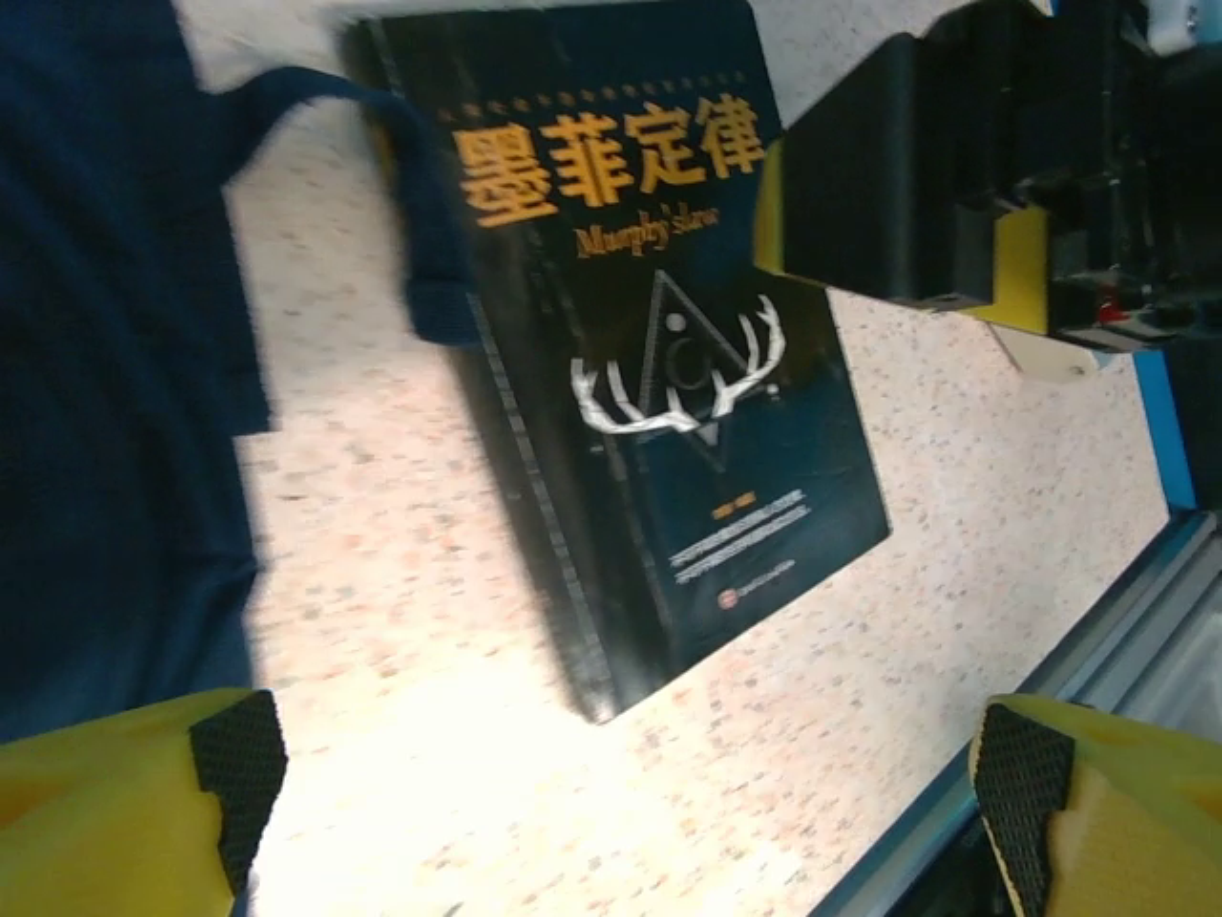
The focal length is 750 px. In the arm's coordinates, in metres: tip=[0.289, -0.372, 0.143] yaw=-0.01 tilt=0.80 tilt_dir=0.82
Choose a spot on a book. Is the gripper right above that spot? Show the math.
Book: at (650, 346)
Spot straight below the gripper: (351, 618)
Gap right in the image ≈ 0.085 m
Gap up in the image ≈ 0.081 m
Image right, in the arm's axes = (cos(yaw), sin(yaw)) = (cos(-0.01), sin(-0.01)) = (1.000, -0.010)
Image up, in the arm's axes = (-sin(yaw), cos(yaw)) = (0.010, 1.000)
Move = gap right · image right + gap up · image up = 0.085 · (1.000, -0.010) + 0.081 · (0.010, 1.000) = (0.086, 0.080) m
Target = tip + move = (0.289, -0.372) + (0.086, 0.080) = (0.375, -0.292) m
Distance to move = √(0.086² + 0.080²) = 0.117 m
Lined up (within 0.02 m)? 0.117 ≥ 0.02, so no
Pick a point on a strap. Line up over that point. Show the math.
Strap: at (411, 191)
Spot straight below the gripper: (351, 618)
Gap right in the image ≈ 0.009 m
Gap up in the image ≈ 0.115 m
Image right, in the arm's axes = (cos(yaw), sin(yaw)) = (cos(-0.01), sin(-0.01)) = (1.000, -0.010)
Image up, in the arm's axes = (-sin(yaw), cos(yaw)) = (0.010, 1.000)
Move = gap right · image right + gap up · image up = 0.009 · (1.000, -0.010) + 0.115 · (0.010, 1.000) = (0.010, 0.115) m
Target = tip + move = (0.289, -0.372) + (0.010, 0.115) = (0.299, -0.257) m
Distance to move = √(0.010² + 0.115²) = 0.115 m
Lined up before the move (within 0.02 m)? 0.115 ≥ 0.02, so no
